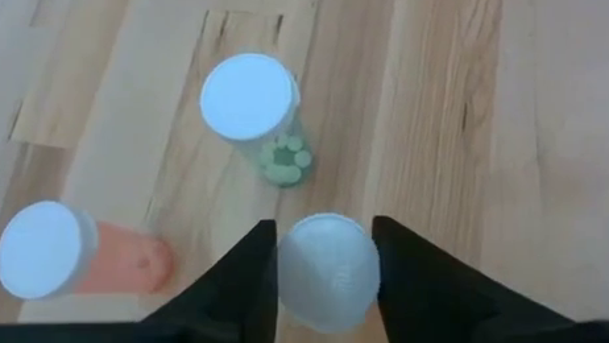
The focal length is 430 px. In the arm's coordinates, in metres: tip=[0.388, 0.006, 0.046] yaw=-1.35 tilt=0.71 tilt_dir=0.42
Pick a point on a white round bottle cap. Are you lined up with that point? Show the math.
White round bottle cap: at (328, 268)
Going straight down, the gripper lands at: (323, 238)
Gap right in the picture ≈ 0.001 m
Gap up in the picture ≈ -0.008 m
Picture right, in the arm's axes = (cos(yaw), sin(yaw)) = (cos(-1.35), sin(-1.35)) = (0.219, -0.976)
Picture up, in the arm's axes = (-sin(yaw), cos(yaw)) = (0.976, 0.219)
Move = gap right * picture right + gap up * picture up = 0.001 * (0.219, -0.976) + (-0.008) * (0.976, 0.219) = (-0.008, -0.003) m
Target = tip + move = (0.388, 0.006) + (-0.008, -0.003) = (0.380, 0.003) m
Length of the move = sqrt((-0.008)^2 + (-0.003)^2) = 0.009 m
Lined up (within 0.02 m)? 0.009 < 0.02, so yes
